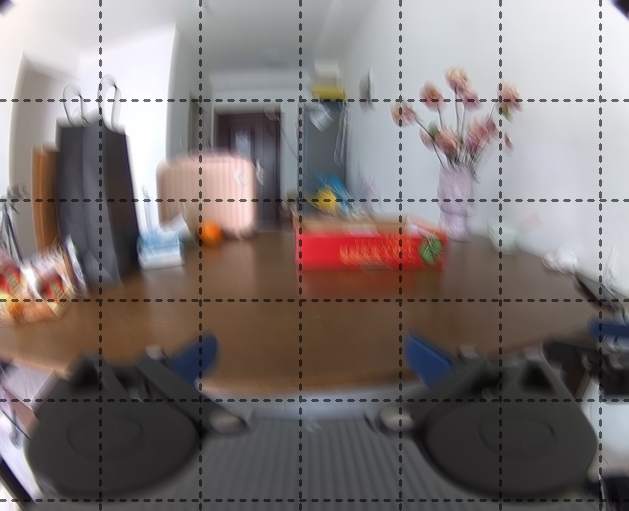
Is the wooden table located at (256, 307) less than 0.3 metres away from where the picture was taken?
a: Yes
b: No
b
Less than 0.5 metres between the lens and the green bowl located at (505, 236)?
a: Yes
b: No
b
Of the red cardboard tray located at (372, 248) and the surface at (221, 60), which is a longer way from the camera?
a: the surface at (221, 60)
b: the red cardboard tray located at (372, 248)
a
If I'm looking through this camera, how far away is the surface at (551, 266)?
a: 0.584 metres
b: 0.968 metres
a
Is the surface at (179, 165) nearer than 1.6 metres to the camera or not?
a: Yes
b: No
a
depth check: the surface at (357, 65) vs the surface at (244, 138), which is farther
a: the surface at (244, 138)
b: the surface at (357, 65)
a
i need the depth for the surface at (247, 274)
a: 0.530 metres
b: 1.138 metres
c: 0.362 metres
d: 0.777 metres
a
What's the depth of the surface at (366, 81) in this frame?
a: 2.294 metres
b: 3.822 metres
a
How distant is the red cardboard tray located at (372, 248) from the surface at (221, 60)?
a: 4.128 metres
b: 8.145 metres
a
